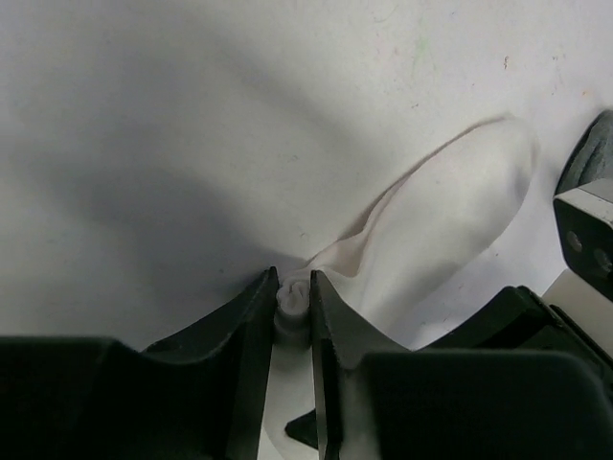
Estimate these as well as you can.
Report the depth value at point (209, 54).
10.0 cm
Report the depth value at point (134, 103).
9.5 cm
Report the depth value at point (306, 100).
12.4 cm
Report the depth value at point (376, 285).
19.6 cm
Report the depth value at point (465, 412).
3.1 cm
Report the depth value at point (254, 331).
8.5 cm
